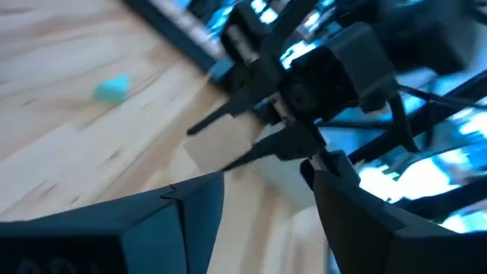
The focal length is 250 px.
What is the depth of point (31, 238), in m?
0.036
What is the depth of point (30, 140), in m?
0.287
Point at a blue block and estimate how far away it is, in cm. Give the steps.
Location: (112, 90)
Endpoints: (97, 89), (128, 89)
Span in pixels = 128 - 97 = 31 px
True span: about 4.9 cm
Distance = focal length * true span / span in pixels = 250 * 4.9 / 31 = 39.5 cm
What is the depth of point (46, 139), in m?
0.298
